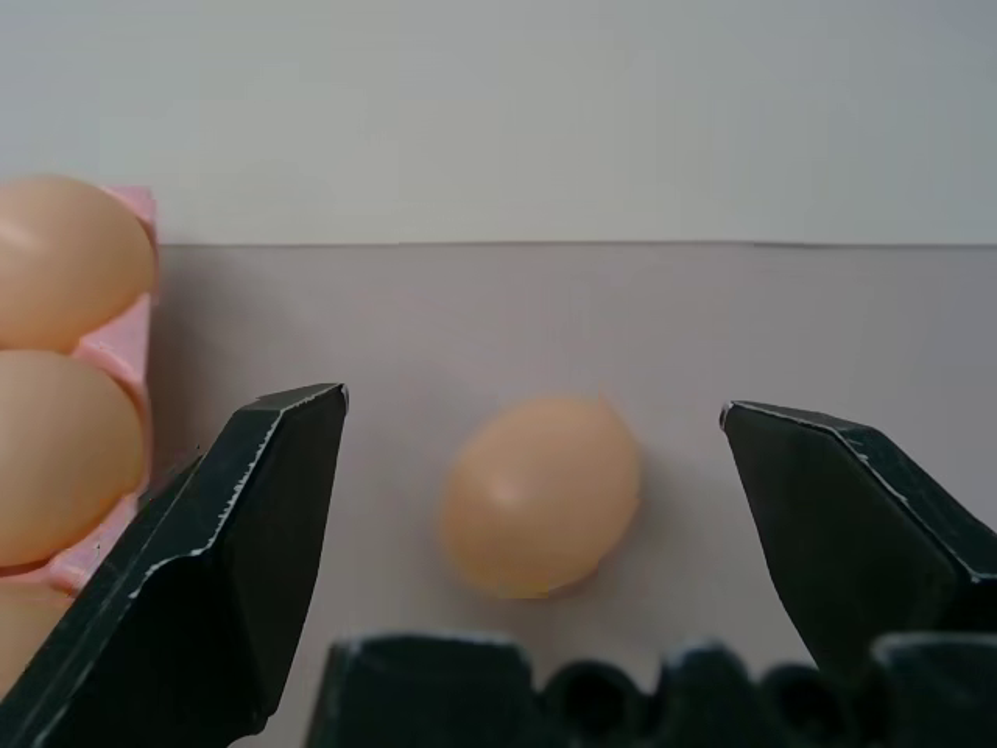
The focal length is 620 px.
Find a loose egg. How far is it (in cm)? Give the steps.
Pixel: (541, 493)
Opposite edges: (444, 497), (637, 497)
Apparent span = 637 - 444 = 193 px
Physical span ~ 3.8 cm
Distance = focal length * physical span / apparent span = 620 * 3.8 / 193 = 12.2 cm
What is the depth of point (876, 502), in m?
0.07
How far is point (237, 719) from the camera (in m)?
0.06
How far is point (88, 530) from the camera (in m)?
0.11
